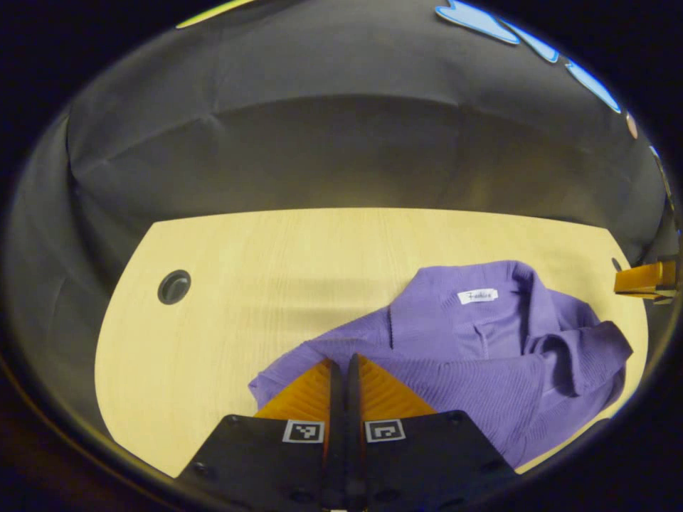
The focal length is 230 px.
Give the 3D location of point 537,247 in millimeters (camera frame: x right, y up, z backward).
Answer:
(366, 20, -308)

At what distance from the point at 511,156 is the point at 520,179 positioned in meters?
0.062

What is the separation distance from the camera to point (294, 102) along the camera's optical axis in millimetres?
233

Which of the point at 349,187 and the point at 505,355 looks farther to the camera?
the point at 349,187

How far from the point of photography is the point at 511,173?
0.288 meters

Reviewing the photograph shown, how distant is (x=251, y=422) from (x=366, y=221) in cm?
33.5

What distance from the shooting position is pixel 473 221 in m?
0.356

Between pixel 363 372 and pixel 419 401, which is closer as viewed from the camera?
pixel 419 401

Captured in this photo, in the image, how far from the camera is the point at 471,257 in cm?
29.7

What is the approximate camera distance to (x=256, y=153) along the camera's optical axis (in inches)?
11.85

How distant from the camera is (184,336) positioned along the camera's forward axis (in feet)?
0.712

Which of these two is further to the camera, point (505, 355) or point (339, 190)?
point (339, 190)

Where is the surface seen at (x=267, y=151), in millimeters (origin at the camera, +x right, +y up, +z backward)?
(-113, 180, -300)

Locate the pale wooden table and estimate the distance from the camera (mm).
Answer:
(259, 284), 274 mm

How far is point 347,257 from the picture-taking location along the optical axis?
30.2cm

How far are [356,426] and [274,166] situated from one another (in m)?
0.364

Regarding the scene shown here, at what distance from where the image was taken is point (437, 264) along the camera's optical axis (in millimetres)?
290

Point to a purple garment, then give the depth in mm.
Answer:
[458,355], 183 mm

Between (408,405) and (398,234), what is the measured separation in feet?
0.934
